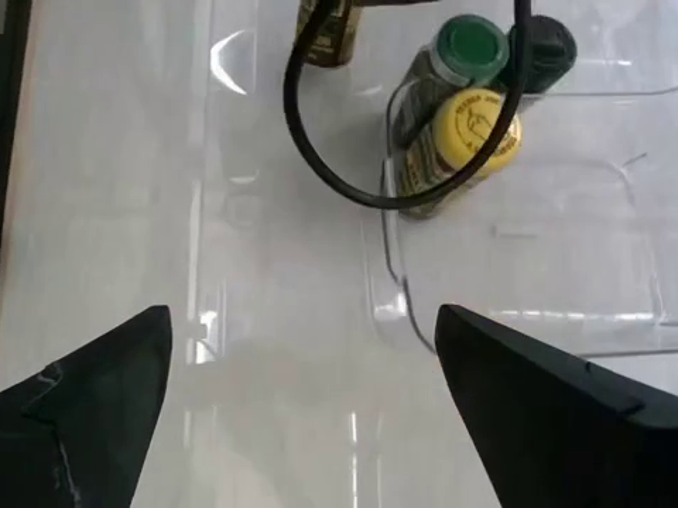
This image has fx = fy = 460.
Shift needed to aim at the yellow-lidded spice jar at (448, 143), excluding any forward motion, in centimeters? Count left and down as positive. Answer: [-8.8, -2.3]
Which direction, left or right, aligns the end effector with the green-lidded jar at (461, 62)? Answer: right
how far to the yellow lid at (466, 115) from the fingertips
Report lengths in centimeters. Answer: 20.3
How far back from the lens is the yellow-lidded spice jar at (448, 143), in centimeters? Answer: 25.8
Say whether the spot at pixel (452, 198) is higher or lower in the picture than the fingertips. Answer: higher
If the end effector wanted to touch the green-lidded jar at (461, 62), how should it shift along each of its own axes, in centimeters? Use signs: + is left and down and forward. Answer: [-10.2, -6.6, 20.1]
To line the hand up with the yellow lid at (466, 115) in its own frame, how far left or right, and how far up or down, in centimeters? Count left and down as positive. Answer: [-9.9, -3.8]
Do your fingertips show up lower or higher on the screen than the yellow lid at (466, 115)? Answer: lower
